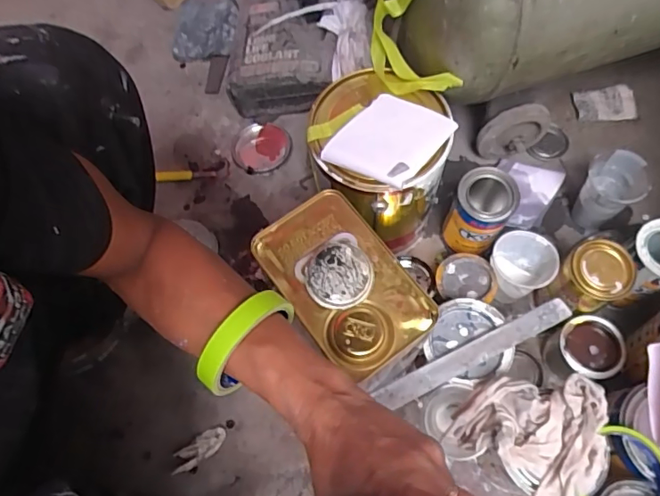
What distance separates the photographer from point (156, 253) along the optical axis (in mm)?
386

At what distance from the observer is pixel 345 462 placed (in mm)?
302

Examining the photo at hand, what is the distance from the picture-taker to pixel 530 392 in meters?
0.504

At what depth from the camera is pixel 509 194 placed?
61.8 cm

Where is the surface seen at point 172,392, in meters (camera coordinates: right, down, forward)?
(-0.213, 0.194, 0.672)

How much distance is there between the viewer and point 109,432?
0.670 metres

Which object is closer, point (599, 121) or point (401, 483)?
point (401, 483)

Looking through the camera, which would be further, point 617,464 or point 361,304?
point 617,464

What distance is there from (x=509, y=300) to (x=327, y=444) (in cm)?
44.5

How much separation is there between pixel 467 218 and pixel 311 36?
1.404 ft

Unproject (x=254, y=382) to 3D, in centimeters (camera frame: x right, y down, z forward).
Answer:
(-5.5, 9.7, 36.2)

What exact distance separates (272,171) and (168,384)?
0.358 meters

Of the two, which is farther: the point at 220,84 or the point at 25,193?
the point at 220,84

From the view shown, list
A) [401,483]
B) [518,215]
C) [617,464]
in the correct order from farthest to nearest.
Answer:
[518,215], [617,464], [401,483]

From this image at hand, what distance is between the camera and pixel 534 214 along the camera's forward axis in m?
0.748

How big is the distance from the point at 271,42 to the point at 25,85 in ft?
1.761

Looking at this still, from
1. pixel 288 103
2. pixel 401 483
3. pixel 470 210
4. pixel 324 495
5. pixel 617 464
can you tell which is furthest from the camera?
pixel 288 103

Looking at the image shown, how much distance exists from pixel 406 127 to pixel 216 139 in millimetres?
399

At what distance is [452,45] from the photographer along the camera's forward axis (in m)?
0.508

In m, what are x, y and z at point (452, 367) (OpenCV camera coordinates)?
(0.134, 0.132, 0.548)

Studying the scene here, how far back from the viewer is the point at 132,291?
390mm

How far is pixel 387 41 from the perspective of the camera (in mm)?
563

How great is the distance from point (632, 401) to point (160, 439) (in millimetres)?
561
